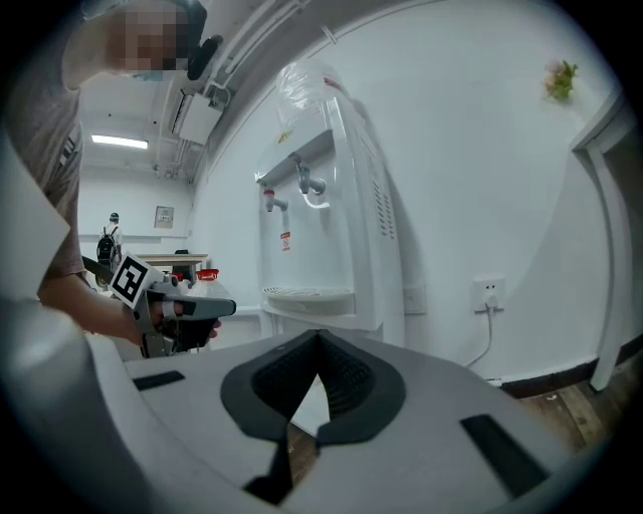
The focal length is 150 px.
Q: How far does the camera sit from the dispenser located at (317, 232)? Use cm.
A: About 29.4 centimetres.
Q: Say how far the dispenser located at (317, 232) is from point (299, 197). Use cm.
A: About 10.1 centimetres.
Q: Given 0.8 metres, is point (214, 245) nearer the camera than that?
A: No.
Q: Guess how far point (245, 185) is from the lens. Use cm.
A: About 109.4 centimetres.
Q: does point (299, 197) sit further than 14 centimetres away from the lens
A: Yes.
